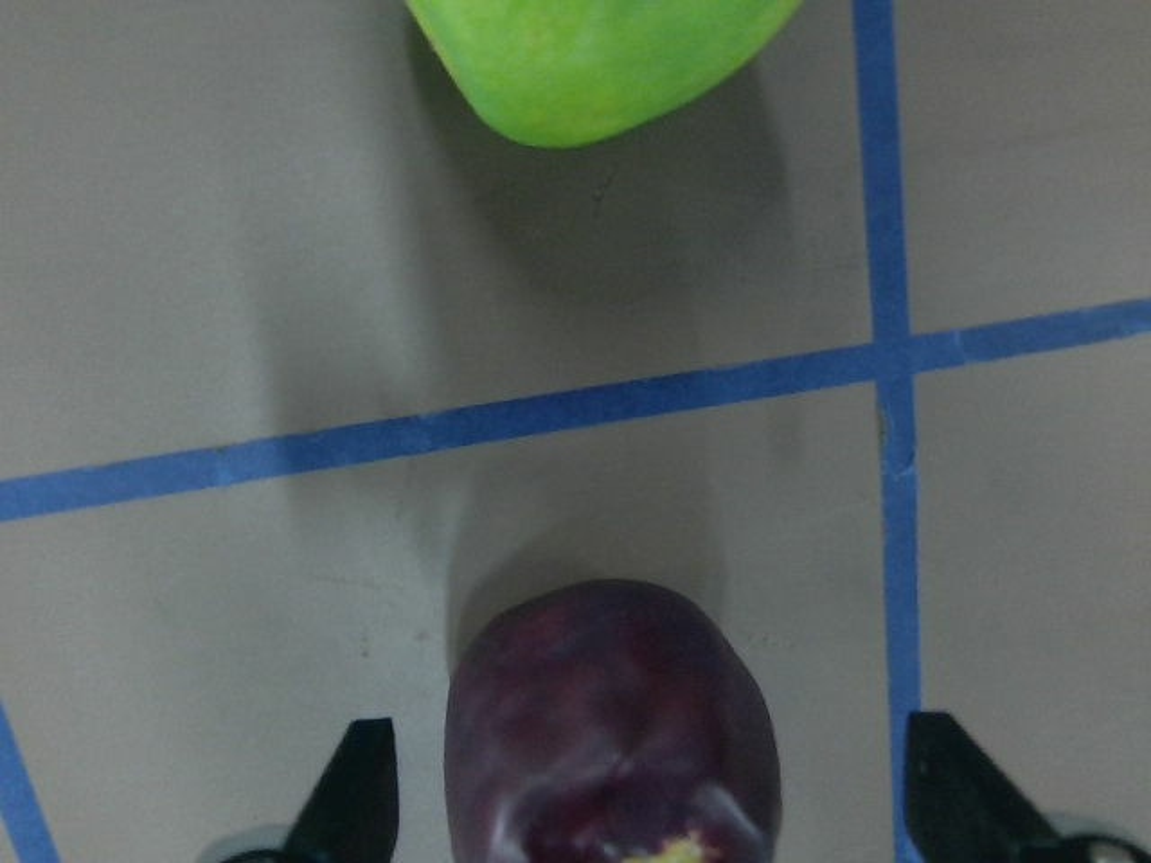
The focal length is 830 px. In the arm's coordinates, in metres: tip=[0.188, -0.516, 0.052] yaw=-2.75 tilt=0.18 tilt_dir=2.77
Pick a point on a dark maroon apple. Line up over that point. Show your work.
Dark maroon apple: at (608, 741)
Spot straight below the gripper: (645, 733)
Error right in the image ≈ -0.007 m
Error up in the image ≈ 0.001 m
Image right, in the arm's axes = (cos(yaw), sin(yaw)) = (cos(-2.75), sin(-2.75)) = (-0.924, -0.382)
Image up, in the arm's axes = (-sin(yaw), cos(yaw)) = (0.382, -0.924)
Move = error right × image right + error up × image up = -0.007 × (-0.924, -0.382) + 0.001 × (0.382, -0.924) = (0.007, 0.002) m
New position = tip + move = (0.188, -0.516) + (0.007, 0.002) = (0.195, -0.514) m
Length of the move = √(0.007² + 0.002²) = 0.007 m
Lined up before the move (within 0.02 m)? 0.007 < 0.02, so yes
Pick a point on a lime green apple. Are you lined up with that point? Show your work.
Lime green apple: at (558, 72)
Spot straight below the gripper: (645, 733)
Error right in the image ≈ -0.013 m
Error up in the image ≈ 0.118 m
Image right, in the arm's axes = (cos(yaw), sin(yaw)) = (cos(-2.75), sin(-2.75)) = (-0.924, -0.382)
Image up, in the arm's axes = (-sin(yaw), cos(yaw)) = (0.382, -0.924)
Move = error right × image right + error up × image up = -0.013 × (-0.924, -0.382) + 0.118 × (0.382, -0.924) = (0.057, -0.104) m
New position = tip + move = (0.188, -0.516) + (0.057, -0.104) = (0.245, -0.620) m
Length of the move = √(0.057² + (-0.104)²) = 0.119 m
Lined up (within 0.02 m)? 0.119 ≥ 0.02, so no
